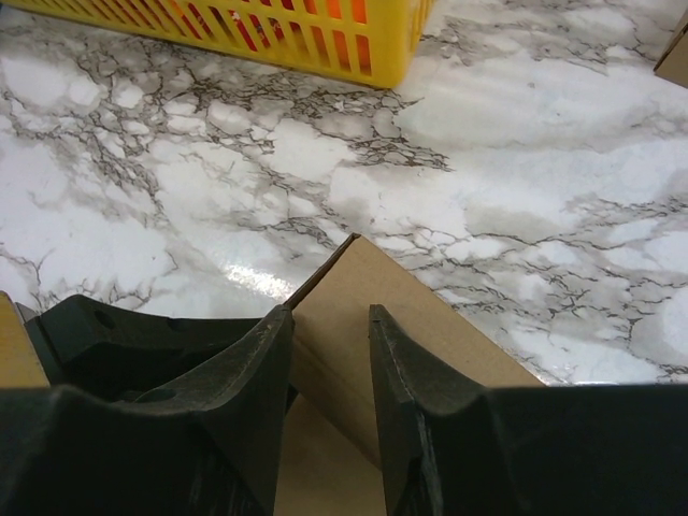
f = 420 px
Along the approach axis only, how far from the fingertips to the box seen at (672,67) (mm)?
About 174 mm

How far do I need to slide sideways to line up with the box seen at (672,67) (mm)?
Right: 208 mm

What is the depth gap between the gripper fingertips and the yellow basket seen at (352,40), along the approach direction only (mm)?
About 174 mm

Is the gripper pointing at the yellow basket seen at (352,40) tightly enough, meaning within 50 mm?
Yep

